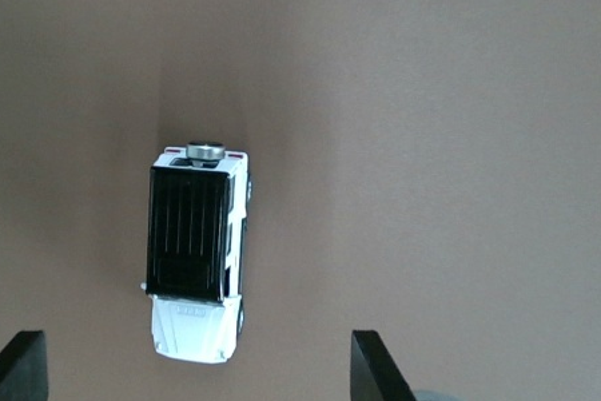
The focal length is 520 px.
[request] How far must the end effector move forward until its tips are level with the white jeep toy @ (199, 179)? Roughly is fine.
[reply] Close to 4in.
